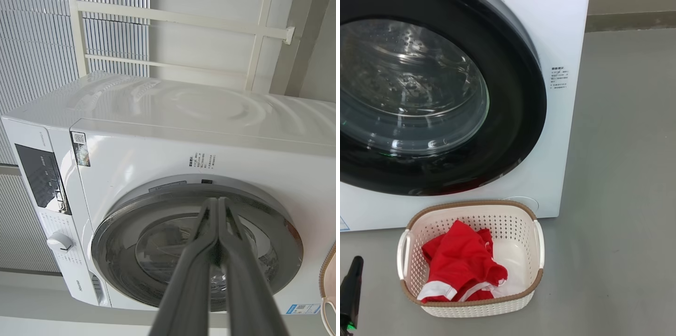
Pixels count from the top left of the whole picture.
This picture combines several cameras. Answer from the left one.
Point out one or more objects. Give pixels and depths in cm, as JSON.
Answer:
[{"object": "door", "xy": [164, 249], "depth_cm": 57.2}]

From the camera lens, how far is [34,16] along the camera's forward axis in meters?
1.142

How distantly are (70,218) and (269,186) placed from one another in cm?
43.9

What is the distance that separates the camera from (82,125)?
0.437 meters

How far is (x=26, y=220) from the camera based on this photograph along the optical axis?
1886 millimetres

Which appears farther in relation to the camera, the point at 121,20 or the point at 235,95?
the point at 121,20

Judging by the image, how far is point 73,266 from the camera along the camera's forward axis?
0.657 m

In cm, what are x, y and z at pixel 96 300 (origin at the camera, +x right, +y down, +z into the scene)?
(-20.7, 38.9, 71.3)

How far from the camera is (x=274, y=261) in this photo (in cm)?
49.2

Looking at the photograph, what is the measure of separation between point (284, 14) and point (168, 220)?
1.073m

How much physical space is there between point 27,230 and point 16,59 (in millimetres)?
1268

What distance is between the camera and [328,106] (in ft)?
2.031

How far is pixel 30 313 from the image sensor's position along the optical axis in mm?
1920

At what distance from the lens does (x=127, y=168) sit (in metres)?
0.440

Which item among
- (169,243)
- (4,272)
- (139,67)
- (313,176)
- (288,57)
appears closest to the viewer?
(313,176)

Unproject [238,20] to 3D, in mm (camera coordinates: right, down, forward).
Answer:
(310, -662, 980)

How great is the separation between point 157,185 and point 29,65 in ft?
3.957

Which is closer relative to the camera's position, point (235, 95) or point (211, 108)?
point (211, 108)
